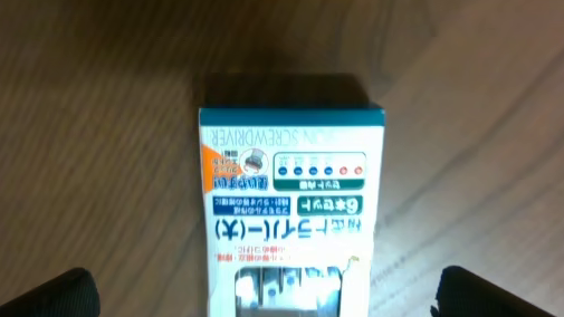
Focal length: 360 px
Which one is closer up, the point at (x=374, y=253) or the point at (x=364, y=17)?
Answer:
The point at (x=364, y=17)
Which of the packet at pixel (x=287, y=233) and the point at (x=404, y=293) is the camera farther from?
Answer:
The point at (x=404, y=293)
How distant is the point at (x=404, y=293) from the packet at pixel (x=287, y=233)?
Answer:
Around 8.0 cm
How far is the point at (x=392, y=18) located from the point at (x=364, y=17)?
Answer:
Around 1.2 cm
what is distance of the point at (x=28, y=23) to the camera
Answer:
Around 15.1 cm
What's the depth of the point at (x=392, y=18) in this frame?
Answer:
Around 15.7 cm
I want to know how far the point at (x=392, y=186) is from the camera.
Answer:
Around 17.5 cm
Report the point-to-point distance between the point at (x=556, y=86) and the point at (x=392, y=186).
Answer:
Around 8.3 cm
